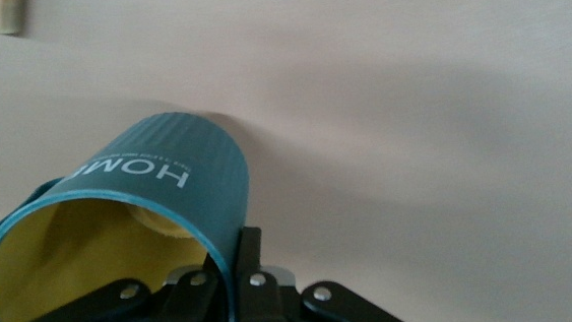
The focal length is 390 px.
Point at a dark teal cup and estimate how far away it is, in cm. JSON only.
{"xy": [157, 202], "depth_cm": 11.2}
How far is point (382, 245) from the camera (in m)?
0.24
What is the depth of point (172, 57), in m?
0.22
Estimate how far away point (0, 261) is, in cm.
12.3
